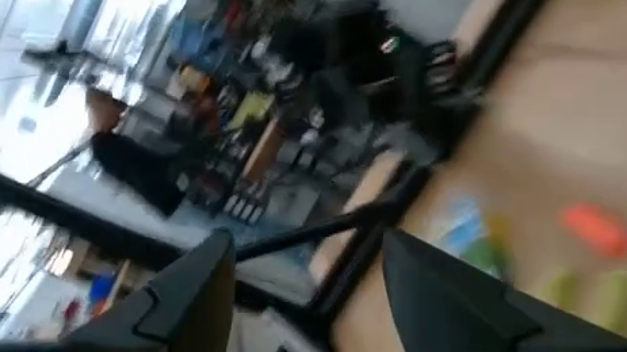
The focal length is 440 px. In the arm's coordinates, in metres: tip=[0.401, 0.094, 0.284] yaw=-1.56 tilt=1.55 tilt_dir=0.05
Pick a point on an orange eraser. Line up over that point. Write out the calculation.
Orange eraser: pixel (595, 226)
Spot straight below the gripper: right of the image
Gap right in the image ≈ 0.016 m, ignoring height (the point only appears left of the landing spot because of the viewpoint)
Gap up in the image ≈ 0.214 m
Image right, in the arm's axes = (cos(yaw), sin(yaw)) = (cos(-1.56), sin(-1.56)) = (0.011, -1.000)
Image up, in the arm's axes = (-sin(yaw), cos(yaw)) = (1.000, 0.011)
Move = gap right × image right + gap up × image up = 0.016 × (0.011, -1.000) + 0.214 × (1.000, 0.011) = (0.214, -0.014) m
Target = tip + move = (0.401, 0.094) + (0.214, -0.014) = (0.615, 0.080) m
Length of the move = √(0.214² + (-0.014)²) = 0.214 m
Lined up before moving (within 0.02 m)? 0.214 ≥ 0.02, so no
